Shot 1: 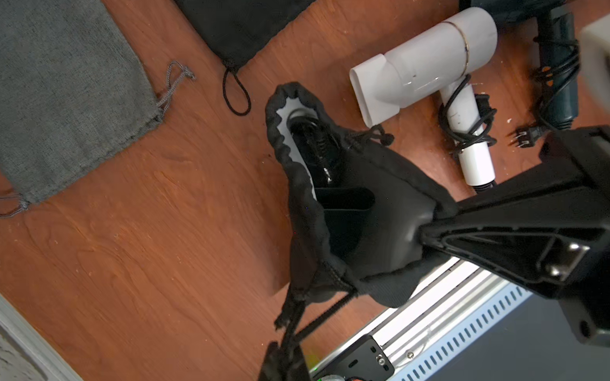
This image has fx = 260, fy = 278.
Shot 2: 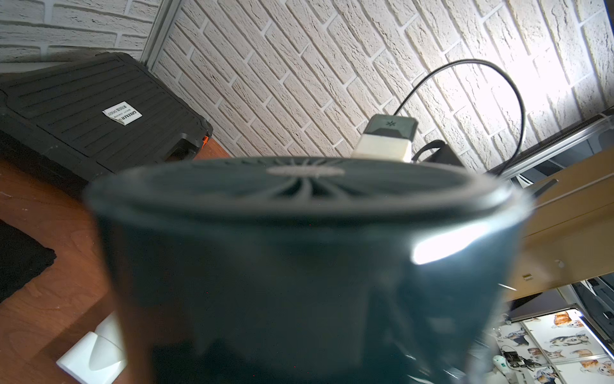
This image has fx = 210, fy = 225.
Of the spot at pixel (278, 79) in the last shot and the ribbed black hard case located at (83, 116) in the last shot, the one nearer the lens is the ribbed black hard case located at (83, 116) in the last shot.
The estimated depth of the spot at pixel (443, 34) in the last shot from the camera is 536 millimeters.
